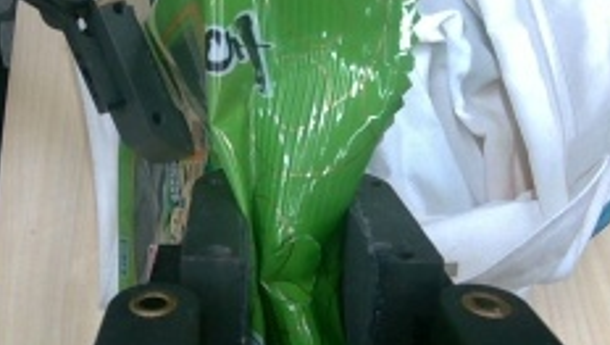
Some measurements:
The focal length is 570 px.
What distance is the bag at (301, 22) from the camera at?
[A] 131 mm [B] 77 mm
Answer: B
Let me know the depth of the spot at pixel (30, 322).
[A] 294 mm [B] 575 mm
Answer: A
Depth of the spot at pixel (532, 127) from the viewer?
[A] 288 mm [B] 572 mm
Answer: A
